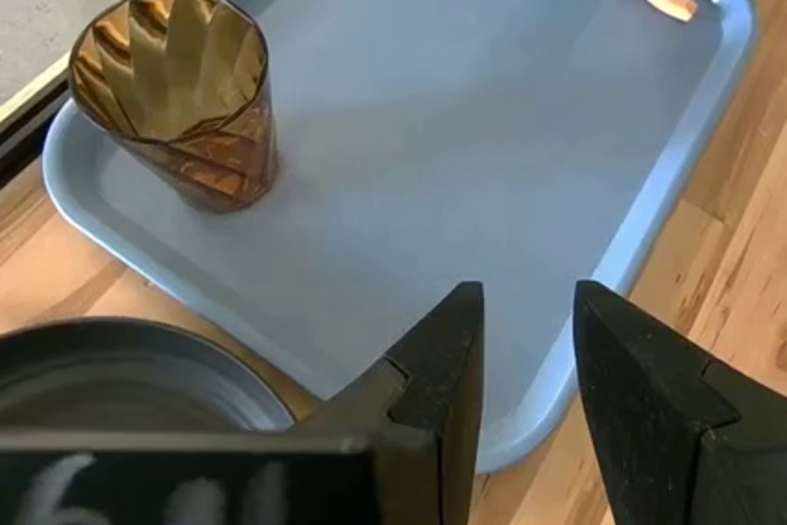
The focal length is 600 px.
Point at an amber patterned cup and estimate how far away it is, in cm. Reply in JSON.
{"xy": [167, 74], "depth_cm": 32.5}
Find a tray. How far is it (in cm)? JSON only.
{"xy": [499, 98], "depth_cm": 43.8}
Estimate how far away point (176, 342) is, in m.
0.32
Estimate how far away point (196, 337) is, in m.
0.32
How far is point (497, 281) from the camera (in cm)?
38.3
